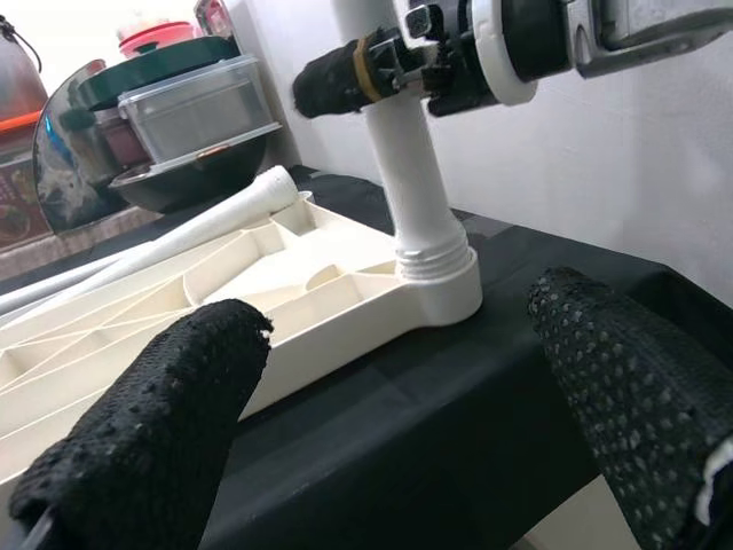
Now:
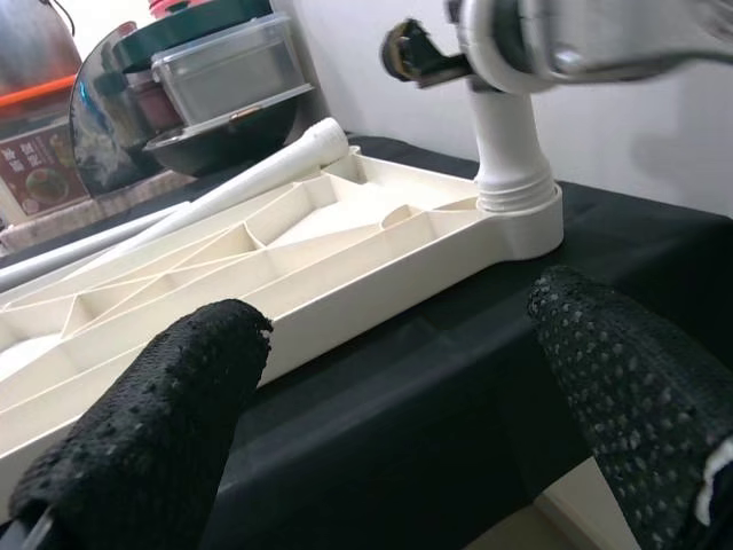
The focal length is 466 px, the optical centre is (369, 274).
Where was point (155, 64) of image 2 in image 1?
[122, 103]
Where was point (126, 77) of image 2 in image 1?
[93, 114]
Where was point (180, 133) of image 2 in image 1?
[147, 170]
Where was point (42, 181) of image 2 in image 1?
[3, 217]
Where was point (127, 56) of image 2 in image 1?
[94, 94]
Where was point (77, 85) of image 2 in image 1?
[42, 121]
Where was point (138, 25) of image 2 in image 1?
[107, 64]
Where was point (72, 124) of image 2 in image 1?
[36, 160]
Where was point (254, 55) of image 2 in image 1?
[222, 95]
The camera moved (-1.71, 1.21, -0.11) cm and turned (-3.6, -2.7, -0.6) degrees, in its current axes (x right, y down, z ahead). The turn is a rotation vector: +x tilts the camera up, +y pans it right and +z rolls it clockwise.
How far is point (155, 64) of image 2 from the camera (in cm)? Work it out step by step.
In image 1: (122, 103)
Lens distortion: small
Corrected for the turn = (122, 103) rotated by (3.6, 2.7, 0.6) degrees = (146, 71)
Disparity in x = 146 - 155 = -9 px, too small to triangulate
Depth by eye ~ 80.9 cm
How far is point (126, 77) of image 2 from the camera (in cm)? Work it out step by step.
In image 1: (93, 114)
Lens distortion: small
Corrected for the turn = (93, 114) rotated by (3.6, 2.7, 0.6) degrees = (118, 82)
Disparity in x = 118 - 126 = -8 px, too small to triangulate
Depth by eye ~ 105.8 cm
